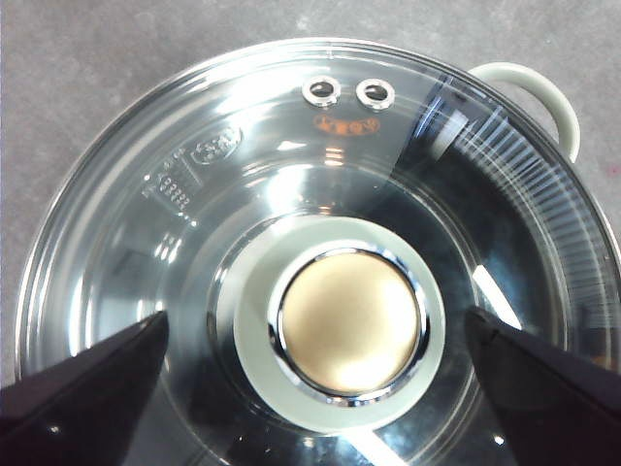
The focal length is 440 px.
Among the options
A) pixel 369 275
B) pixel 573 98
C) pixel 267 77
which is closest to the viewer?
pixel 369 275

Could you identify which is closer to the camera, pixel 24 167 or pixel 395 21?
pixel 24 167

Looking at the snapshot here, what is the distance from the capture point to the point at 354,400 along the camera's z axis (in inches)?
4.79

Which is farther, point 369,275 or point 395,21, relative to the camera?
point 395,21

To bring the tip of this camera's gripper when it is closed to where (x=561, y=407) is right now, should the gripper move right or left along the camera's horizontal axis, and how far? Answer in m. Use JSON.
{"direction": "right", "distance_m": 0.049}

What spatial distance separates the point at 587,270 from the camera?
19.2 cm

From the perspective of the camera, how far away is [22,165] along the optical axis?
32.5cm

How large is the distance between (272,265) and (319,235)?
1.8 centimetres

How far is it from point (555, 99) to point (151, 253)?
212 millimetres

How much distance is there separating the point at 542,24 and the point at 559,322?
276mm

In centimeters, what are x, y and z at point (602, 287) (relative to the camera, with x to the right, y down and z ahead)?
(12.1, 2.3, 18.8)

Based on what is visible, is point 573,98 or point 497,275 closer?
point 497,275

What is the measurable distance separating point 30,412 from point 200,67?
5.88 inches

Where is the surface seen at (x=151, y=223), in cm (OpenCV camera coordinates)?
(-7.9, -0.5, 21.1)

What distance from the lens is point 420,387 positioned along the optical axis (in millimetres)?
137

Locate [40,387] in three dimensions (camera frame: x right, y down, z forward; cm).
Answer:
(-5.4, 3.0, 8.6)

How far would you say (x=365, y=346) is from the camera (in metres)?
0.122

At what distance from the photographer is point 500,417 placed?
4.47 inches

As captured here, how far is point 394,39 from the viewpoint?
354 mm

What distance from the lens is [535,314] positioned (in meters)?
0.212

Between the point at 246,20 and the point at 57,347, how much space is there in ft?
0.918

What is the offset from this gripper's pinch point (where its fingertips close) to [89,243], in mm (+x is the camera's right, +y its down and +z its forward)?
(-96, -23, 54)

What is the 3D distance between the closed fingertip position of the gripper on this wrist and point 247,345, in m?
0.026

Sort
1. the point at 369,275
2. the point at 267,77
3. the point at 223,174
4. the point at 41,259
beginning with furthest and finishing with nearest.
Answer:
the point at 223,174
the point at 267,77
the point at 41,259
the point at 369,275

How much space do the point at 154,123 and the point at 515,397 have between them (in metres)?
0.169

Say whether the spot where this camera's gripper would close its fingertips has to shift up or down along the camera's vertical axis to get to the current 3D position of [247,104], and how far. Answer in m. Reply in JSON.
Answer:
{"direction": "up", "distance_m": 0.085}

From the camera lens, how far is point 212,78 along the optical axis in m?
0.190
